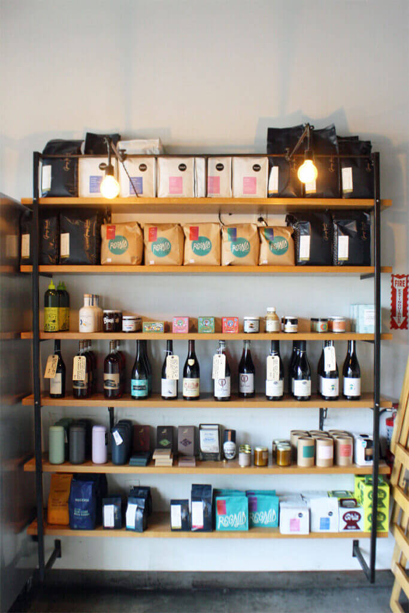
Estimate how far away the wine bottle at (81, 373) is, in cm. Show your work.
Edge pixels: (81, 340), (81, 398)
Actual size ≈ 30.8 cm
Size in the image = 398 − 340 = 58 px
Focal length ≈ 400 px
Distance from the camera = focal length × actual size / size in the image = 400 × 30.8 / 58 = 212.4 cm
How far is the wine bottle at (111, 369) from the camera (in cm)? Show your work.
Edge pixels: (111, 340), (112, 399)
Actual size ≈ 31.5 cm
Size in the image = √((112 − 111)² + (399 − 340)²) = 59 px
Distance from the camera = focal length × actual size / size in the image = 400 × 31.5 / 59 = 213.6 cm
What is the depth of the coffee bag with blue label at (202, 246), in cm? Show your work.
Edge pixels: (202, 223), (202, 265)
Actual size ≈ 21.9 cm
Size in the image = 265 − 223 = 42 px
Distance from the camera = focal length × actual size / size in the image = 400 × 21.9 / 42 = 208.6 cm
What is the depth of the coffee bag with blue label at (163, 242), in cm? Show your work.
Edge pixels: (164, 223), (164, 266)
Actual size ≈ 21.8 cm
Size in the image = 266 − 223 = 43 px
Distance from the camera = focal length × actual size / size in the image = 400 × 21.8 / 43 = 202.8 cm
